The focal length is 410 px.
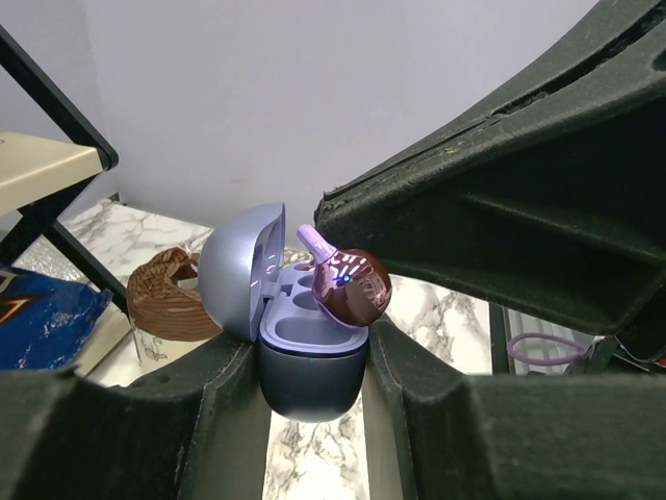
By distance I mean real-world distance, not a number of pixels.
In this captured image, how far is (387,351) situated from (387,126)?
55.5 cm

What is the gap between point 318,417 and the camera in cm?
9.9

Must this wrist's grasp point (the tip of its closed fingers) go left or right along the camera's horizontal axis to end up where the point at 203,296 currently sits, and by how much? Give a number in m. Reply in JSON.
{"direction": "left", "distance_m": 0.025}

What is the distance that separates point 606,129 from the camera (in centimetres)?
8.3

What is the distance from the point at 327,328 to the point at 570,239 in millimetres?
61

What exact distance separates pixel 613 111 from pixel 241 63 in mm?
626

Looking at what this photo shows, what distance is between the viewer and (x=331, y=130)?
2.060ft

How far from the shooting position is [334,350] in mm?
92

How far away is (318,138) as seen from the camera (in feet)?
2.10

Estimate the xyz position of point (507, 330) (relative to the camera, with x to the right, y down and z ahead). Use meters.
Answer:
(0.245, 0.108, 0.580)

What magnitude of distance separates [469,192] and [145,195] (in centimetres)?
81.5

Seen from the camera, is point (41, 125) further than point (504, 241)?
Yes

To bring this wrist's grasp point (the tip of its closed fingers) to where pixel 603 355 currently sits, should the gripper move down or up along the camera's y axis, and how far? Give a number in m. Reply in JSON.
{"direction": "down", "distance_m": 0.066}

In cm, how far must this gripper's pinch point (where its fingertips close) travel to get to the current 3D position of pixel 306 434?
30.9

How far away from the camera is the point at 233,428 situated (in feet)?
0.28

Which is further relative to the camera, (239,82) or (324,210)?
(239,82)

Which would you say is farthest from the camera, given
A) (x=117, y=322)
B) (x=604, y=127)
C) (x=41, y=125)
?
(x=41, y=125)

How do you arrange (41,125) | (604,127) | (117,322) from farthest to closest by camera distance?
1. (41,125)
2. (117,322)
3. (604,127)

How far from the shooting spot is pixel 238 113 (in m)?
0.65

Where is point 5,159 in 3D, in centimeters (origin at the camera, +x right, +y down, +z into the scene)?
(-27.4, -7.9, 33.5)

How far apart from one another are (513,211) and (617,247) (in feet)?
0.08

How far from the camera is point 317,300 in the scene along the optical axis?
9.4 cm

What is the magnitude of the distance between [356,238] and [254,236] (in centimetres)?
2.4

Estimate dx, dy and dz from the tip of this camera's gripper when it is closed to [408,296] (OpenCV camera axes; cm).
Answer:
(11.6, 4.4, 47.0)

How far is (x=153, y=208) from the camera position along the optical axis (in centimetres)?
80.4

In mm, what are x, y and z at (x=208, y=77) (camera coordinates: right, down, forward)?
(-200, -279, 637)

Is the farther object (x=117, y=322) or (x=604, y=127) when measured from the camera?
(x=117, y=322)
